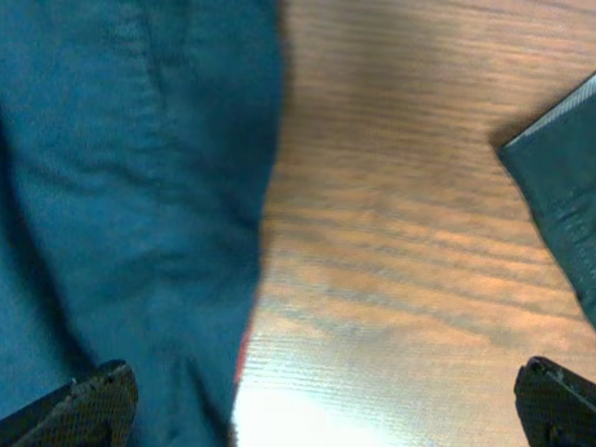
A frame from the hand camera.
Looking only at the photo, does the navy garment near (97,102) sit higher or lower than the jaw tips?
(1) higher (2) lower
1
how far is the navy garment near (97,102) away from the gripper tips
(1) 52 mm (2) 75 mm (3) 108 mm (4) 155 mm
4
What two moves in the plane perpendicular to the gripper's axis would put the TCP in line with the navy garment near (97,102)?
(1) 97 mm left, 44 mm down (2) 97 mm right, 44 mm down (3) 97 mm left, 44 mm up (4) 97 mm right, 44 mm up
3
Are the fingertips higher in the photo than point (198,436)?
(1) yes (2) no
1
